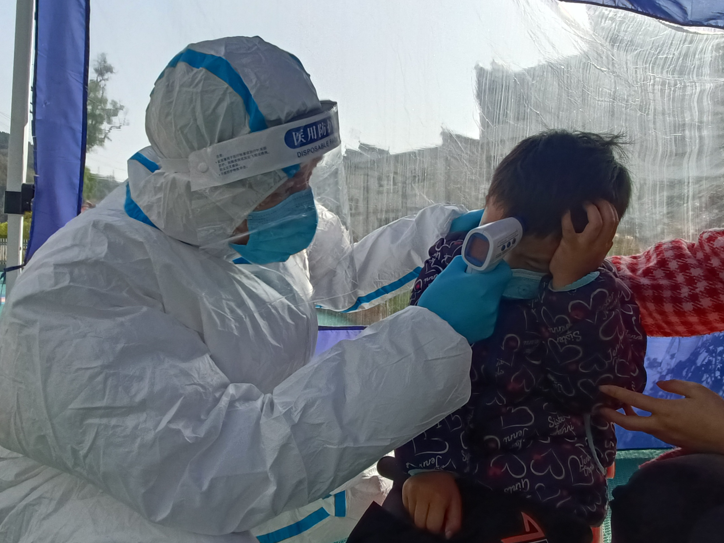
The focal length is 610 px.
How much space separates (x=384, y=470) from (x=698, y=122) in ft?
5.73

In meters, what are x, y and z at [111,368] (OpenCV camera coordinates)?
(-0.35, 0.14, 0.86)

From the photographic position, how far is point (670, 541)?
90 centimetres

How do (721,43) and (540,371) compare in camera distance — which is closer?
(540,371)

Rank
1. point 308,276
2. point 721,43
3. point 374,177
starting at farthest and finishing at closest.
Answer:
1. point 721,43
2. point 374,177
3. point 308,276

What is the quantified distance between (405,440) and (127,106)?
47.1 inches

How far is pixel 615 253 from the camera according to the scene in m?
2.01

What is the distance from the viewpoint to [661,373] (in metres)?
2.26

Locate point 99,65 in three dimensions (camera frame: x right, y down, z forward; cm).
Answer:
(-70, -54, 158)

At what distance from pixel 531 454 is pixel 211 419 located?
0.55m

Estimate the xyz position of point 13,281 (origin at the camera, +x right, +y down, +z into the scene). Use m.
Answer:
(-0.88, 0.03, 1.51)

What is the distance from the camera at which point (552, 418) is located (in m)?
1.10

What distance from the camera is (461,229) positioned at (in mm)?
1362

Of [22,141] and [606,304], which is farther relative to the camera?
[22,141]

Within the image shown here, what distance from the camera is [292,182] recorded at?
1081mm

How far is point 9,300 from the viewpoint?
933 millimetres

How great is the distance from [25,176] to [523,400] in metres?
1.39

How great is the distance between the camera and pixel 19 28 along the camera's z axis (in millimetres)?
1544

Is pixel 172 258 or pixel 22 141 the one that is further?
pixel 22 141

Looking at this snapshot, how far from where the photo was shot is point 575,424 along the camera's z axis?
3.63 feet

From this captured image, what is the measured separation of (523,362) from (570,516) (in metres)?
0.26

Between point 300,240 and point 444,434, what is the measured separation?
433mm

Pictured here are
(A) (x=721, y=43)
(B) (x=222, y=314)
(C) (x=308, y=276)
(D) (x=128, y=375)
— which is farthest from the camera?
(A) (x=721, y=43)
